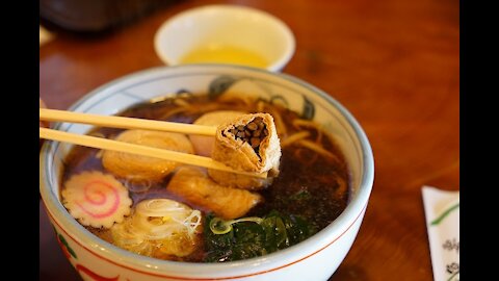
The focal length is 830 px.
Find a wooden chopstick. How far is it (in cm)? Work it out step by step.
Location: (141, 150)
Edges: (40, 131), (266, 175)
Size in pixels = √((266 − 40)² + (175 − 131)²) = 230 px
Actual size ≈ 12.5 cm
Depth = focal length × actual size / size in pixels = 830 × 12.5 / 230 = 45.1 cm
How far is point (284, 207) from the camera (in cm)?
46.1
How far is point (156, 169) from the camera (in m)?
0.483
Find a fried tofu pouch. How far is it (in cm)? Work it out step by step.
Location: (211, 194)
Edges: (171, 179), (251, 208)
Size in pixels = √((251 − 171)² + (208 − 179)²) = 85 px
Actual size ≈ 4.8 cm
Depth = focal length × actual size / size in pixels = 830 × 4.8 / 85 = 46.9 cm
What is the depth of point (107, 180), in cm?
47.9
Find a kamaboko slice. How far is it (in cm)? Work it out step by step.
Location: (96, 199)
Edges: (62, 188), (129, 209)
Size in pixels = √((129 − 62)² + (209 − 188)²) = 70 px
Actual size ≈ 3.9 cm
Depth = focal length × actual size / size in pixels = 830 × 3.9 / 70 = 46.2 cm
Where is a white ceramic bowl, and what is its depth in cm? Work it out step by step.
Location: (226, 33)
Edges: (157, 31), (293, 36)
Size in pixels = √((293 − 157)² + (36 − 31)²) = 136 px
Actual size ≈ 11.5 cm
Depth = focal length × actual size / size in pixels = 830 × 11.5 / 136 = 70.2 cm
